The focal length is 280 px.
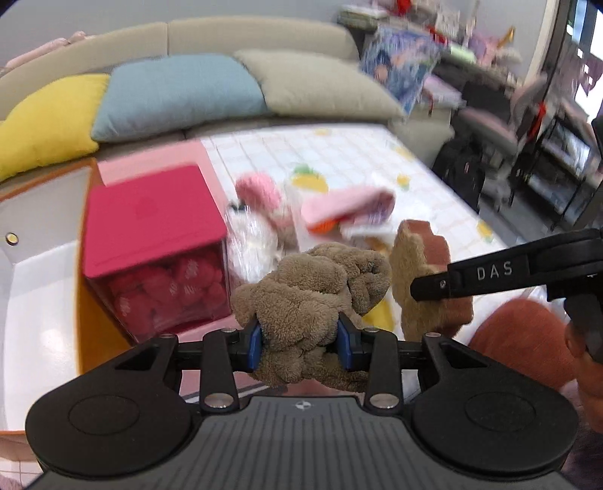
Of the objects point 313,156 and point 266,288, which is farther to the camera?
point 313,156

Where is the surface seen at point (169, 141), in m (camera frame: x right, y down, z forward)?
(-0.302, -0.249, 0.553)

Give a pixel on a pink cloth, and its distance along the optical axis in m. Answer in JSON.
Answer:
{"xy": [347, 204], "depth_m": 0.301}

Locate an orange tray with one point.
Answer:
[42, 264]

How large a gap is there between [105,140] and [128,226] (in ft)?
1.464

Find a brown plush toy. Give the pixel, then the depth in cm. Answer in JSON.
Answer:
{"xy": [313, 287], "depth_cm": 14.1}

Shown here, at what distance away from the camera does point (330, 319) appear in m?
0.124

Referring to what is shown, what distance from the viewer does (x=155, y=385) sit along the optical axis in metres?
0.059

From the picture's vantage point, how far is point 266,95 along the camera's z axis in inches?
23.56

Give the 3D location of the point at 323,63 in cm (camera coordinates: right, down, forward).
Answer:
(6.8, -59.6, 74.8)

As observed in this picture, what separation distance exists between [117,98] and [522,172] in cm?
192.2

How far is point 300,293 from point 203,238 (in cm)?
10.1

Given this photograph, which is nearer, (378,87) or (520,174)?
(378,87)

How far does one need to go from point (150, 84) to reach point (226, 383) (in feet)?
2.319

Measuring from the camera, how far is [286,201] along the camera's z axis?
30.8cm

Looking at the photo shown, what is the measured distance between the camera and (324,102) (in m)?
0.637

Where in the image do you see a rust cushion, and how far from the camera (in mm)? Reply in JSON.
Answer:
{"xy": [520, 339], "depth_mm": 217}

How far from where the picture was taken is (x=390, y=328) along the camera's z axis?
0.981ft

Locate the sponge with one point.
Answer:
(422, 264)

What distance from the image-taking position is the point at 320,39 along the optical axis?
1.126 m

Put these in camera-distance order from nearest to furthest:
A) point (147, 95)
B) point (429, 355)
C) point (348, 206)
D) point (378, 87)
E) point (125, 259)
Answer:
1. point (429, 355)
2. point (125, 259)
3. point (348, 206)
4. point (147, 95)
5. point (378, 87)

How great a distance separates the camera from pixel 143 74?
20.98 inches
